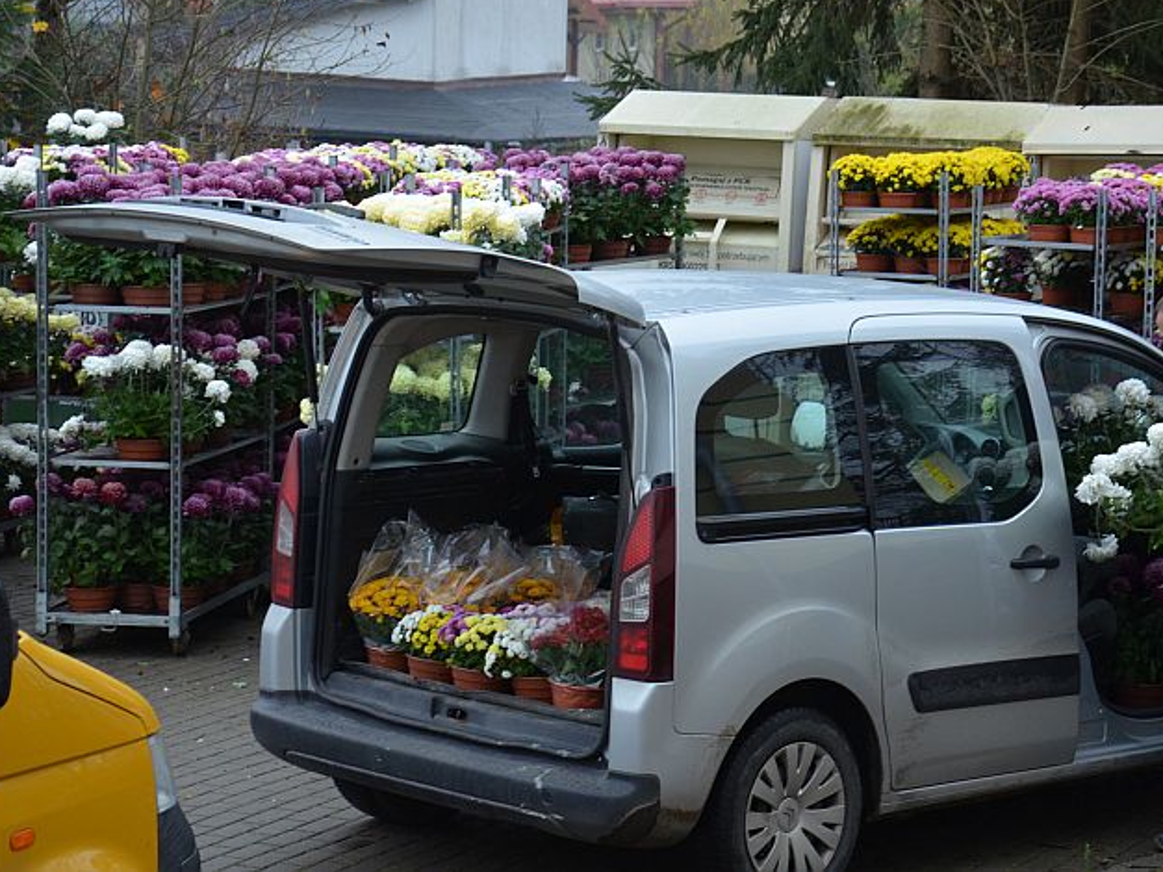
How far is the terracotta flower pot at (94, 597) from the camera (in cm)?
989.1
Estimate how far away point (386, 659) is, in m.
6.586
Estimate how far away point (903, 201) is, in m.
14.102
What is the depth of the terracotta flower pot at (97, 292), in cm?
975.0
